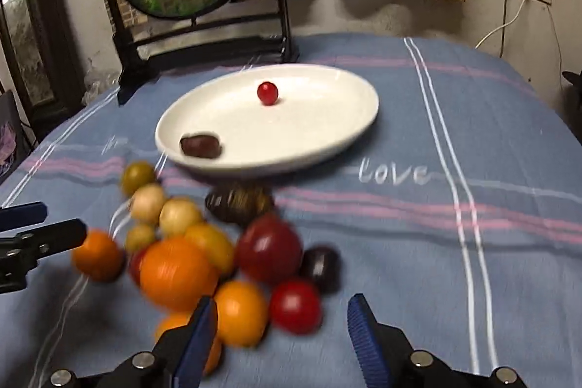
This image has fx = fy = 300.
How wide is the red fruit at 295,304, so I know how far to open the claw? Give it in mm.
30

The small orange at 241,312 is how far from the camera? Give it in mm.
161

